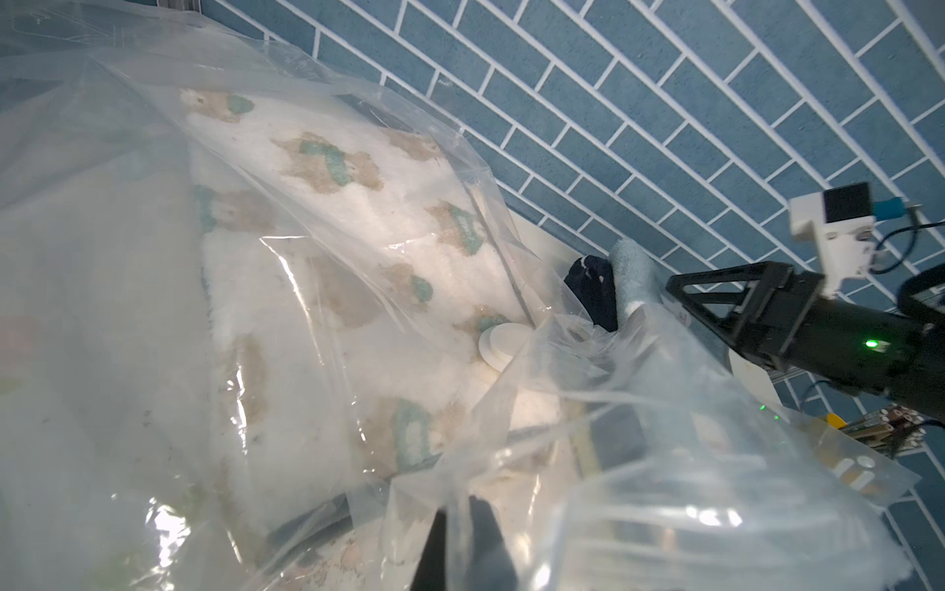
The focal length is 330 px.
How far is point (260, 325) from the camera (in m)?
0.186
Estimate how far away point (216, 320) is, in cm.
18.1
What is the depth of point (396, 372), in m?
0.209
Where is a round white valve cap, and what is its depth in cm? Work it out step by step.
Location: (503, 339)
Edge pixels: (488, 329), (517, 351)
Span in the image = sqrt((517 - 488)^2 + (351 - 329)^2) = 36 px
True span: about 3.0 cm
Distance = focal length * true span / span in the image = 330 * 3.0 / 36 = 27.5 cm
